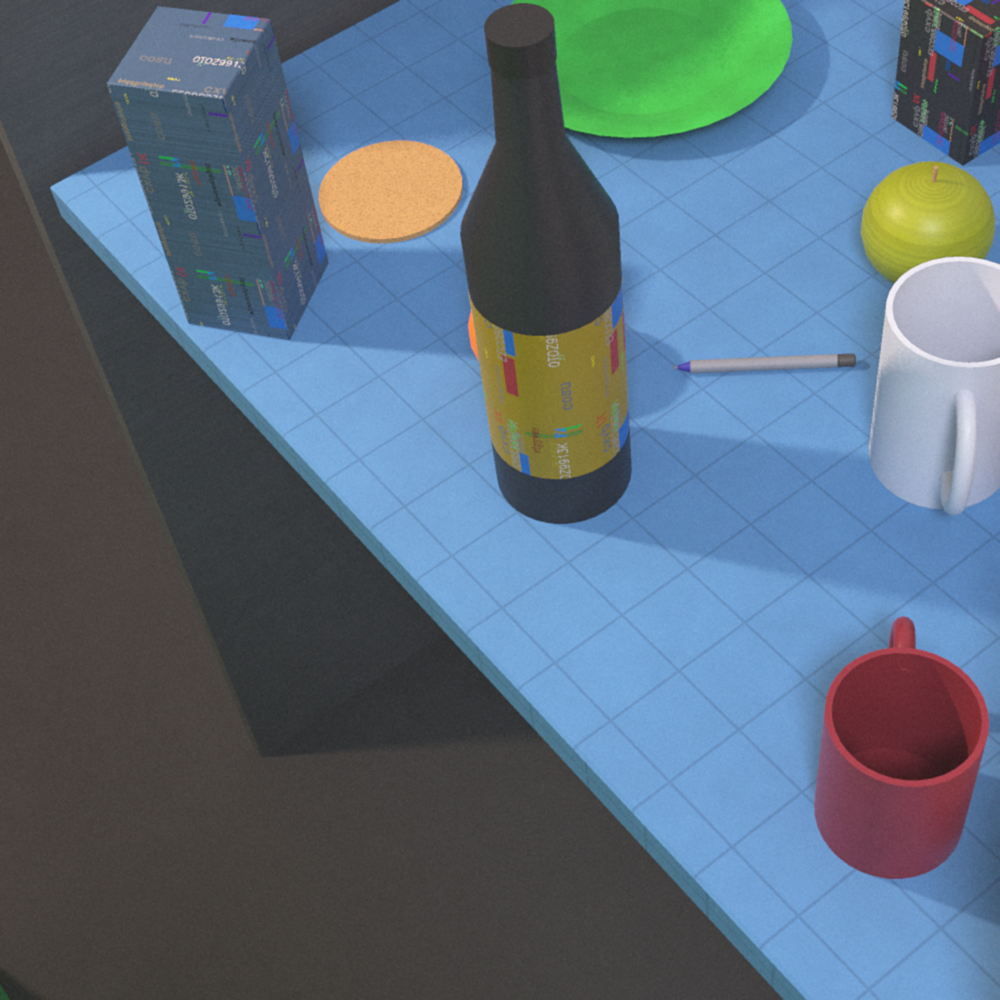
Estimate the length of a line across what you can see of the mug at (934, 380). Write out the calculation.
Real span ~ 13.4 cm
Edge pixels: (934, 260), (934, 508)
Apparent span = 508 - 260 = 248 px
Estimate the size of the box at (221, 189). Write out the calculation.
Real span ~ 19.8 cm
Edge pixels: (178, 9), (256, 334)
Apparent span = sqrt((256 - 178)**2 + (334 - 9)**2) = 334 px
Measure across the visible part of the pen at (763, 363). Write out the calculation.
Real span ~ 10.4 cm
Edge pixels: (673, 367), (855, 359)
Apparent span = sqrt((855 - 673)**2 + (367 - 359)**2) = 182 px
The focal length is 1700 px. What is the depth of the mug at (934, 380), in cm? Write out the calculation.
Depth = focal length * real span / apparent span = 1700 * 13.4 / 248 = 91.9 cm
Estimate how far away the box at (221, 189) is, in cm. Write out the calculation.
Depth = focal length * real span / apparent span = 1700 * 19.8 / 334 = 100.8 cm
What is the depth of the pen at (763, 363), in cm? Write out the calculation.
Depth = focal length * real span / apparent span = 1700 * 10.4 / 182 = 97.1 cm
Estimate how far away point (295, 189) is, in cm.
100.4
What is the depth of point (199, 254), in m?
0.998
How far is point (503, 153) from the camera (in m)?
0.762
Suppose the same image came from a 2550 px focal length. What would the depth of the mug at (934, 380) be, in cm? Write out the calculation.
Depth = focal length * real span / apparent span = 2550 * 13.4 / 248 = 137.8 cm
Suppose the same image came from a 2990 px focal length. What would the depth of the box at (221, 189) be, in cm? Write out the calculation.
Depth = focal length * real span / apparent span = 2990 * 19.8 / 334 = 177.3 cm
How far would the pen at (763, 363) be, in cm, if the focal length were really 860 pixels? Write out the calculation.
Depth = focal length * real span / apparent span = 860 * 10.4 / 182 = 49.1 cm
